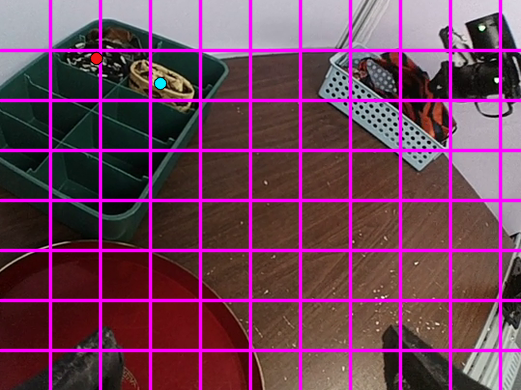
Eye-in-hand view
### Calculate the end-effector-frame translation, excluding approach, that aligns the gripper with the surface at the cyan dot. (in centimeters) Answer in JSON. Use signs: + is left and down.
{"left_cm": 11.8, "down_cm": -3.5}

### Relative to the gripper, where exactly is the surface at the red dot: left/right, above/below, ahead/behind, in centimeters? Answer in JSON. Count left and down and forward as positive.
{"left_cm": 22.5, "down_cm": -7.4, "forward_cm": 38.0}

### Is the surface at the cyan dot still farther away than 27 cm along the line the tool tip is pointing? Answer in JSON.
{"result": true}

